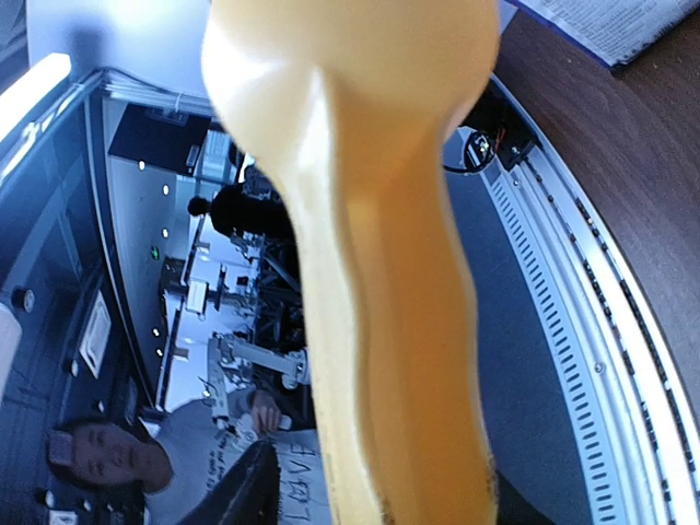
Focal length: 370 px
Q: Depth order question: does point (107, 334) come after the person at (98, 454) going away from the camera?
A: Yes.
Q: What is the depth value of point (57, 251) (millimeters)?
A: Approximately 3037 millimeters.
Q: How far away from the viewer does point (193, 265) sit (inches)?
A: Approximately 142.2 inches.
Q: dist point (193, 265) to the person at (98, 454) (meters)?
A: Approximately 3.230 meters.
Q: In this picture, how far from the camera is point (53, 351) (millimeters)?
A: Approximately 3067 millimeters.
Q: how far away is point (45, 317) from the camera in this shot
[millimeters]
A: Approximately 2966 millimeters.
